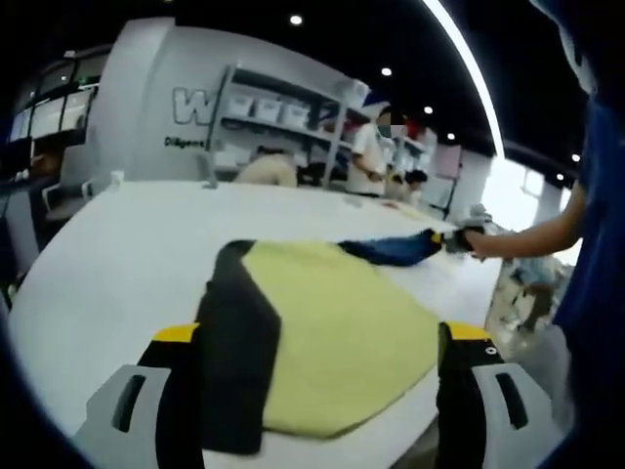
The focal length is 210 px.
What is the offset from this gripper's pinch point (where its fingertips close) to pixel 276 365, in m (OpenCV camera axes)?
(-0.044, 0.099, 0.077)

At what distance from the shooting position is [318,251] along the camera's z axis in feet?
1.511

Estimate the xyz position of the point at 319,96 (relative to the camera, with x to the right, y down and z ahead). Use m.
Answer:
(0.035, -1.848, 2.305)

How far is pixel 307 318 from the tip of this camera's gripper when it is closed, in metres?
0.183

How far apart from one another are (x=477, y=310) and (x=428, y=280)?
171 mm

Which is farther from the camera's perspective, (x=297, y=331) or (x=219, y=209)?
(x=219, y=209)

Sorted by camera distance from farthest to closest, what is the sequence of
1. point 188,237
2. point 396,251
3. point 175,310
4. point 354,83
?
point 354,83 > point 396,251 > point 188,237 > point 175,310

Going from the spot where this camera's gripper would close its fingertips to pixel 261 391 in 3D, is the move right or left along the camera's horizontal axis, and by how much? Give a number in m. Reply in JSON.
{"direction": "left", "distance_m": 0.056}

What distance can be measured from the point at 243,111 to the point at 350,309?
2224 mm

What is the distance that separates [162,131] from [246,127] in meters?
1.141

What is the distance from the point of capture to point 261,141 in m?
2.587

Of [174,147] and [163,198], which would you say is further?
[174,147]

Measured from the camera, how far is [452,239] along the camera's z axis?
495 millimetres

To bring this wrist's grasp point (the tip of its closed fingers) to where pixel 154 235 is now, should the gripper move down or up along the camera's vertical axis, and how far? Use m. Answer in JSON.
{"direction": "up", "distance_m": 0.050}

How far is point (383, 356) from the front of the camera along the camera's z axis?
0.246 m

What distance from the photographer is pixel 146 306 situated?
0.684 ft

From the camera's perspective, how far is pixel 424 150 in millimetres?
4343

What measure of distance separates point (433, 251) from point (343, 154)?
3.151 metres

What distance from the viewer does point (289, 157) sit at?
2462 millimetres

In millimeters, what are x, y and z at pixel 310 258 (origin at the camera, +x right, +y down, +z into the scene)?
(-15, 49, 448)

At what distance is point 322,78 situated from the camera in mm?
2648

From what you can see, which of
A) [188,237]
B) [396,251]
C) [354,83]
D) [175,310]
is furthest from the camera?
[354,83]

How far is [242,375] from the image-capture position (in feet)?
0.577

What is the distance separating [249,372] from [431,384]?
240 millimetres

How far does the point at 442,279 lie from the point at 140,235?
0.821 meters

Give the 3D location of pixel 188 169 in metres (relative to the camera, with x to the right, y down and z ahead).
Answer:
(-1.627, -0.839, 2.173)

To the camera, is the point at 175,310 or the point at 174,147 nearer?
the point at 175,310
